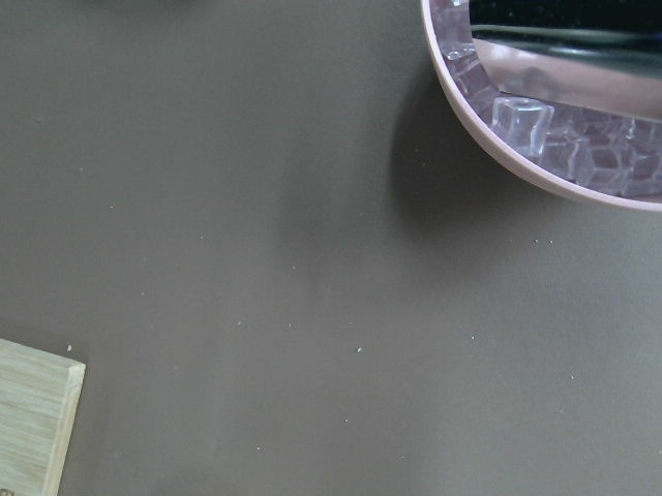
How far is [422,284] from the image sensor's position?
0.295 meters

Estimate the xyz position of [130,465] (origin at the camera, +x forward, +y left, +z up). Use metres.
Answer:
(0.310, 0.131, -0.143)

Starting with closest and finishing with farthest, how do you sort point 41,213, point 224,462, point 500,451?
point 500,451 < point 224,462 < point 41,213

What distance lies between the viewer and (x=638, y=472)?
0.888ft

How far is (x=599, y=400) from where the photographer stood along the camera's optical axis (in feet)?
0.906

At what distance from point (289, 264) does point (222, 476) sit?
0.141 metres

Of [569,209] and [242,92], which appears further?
[242,92]

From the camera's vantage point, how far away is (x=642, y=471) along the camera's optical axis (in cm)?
27.0

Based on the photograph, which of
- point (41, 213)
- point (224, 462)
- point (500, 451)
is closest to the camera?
point (500, 451)

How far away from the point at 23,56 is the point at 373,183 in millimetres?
271

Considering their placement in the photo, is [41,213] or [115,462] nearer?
[115,462]

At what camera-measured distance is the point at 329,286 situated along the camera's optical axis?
0.991 feet

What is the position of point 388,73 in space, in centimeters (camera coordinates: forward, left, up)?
(30.7, -3.6, 11.1)

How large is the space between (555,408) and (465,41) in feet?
0.690

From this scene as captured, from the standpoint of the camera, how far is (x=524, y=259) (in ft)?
0.944

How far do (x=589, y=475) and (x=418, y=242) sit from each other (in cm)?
16.6

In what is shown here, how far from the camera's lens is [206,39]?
0.326m

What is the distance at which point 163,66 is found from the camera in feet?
1.078

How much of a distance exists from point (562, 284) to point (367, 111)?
160mm

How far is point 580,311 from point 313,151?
0.621 feet

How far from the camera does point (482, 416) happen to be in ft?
0.932

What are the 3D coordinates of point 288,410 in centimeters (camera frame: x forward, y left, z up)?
(30.0, 2.8, -10.3)
